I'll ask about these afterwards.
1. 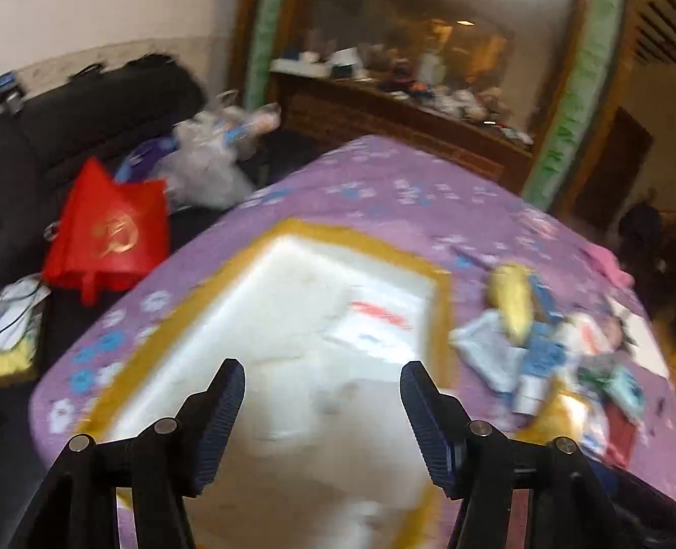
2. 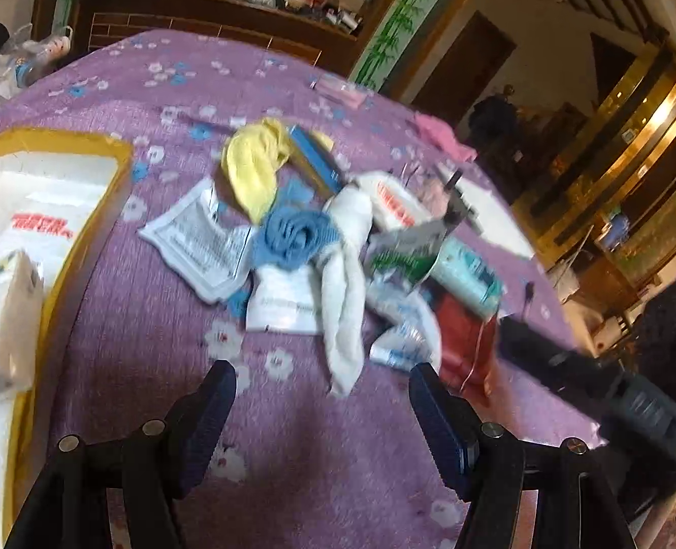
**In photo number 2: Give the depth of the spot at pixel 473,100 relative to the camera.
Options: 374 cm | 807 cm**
374 cm

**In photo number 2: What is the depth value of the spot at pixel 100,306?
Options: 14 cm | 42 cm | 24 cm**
14 cm

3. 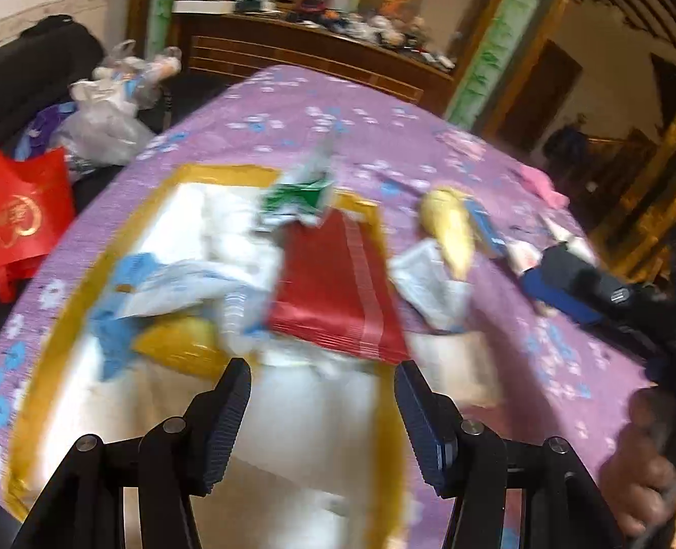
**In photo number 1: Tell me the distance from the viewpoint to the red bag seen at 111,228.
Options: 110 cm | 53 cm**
53 cm

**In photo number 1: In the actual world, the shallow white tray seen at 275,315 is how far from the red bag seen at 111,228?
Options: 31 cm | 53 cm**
53 cm

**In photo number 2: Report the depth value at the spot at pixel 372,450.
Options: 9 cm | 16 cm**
16 cm

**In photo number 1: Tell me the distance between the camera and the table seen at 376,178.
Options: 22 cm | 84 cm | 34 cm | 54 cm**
54 cm

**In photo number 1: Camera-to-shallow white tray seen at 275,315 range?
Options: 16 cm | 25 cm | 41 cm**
25 cm

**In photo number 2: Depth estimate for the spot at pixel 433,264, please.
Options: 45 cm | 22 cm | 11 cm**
22 cm

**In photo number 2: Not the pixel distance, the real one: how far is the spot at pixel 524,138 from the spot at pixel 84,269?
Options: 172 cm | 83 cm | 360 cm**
360 cm

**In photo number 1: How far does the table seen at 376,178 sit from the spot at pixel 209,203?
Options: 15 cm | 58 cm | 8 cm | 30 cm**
58 cm

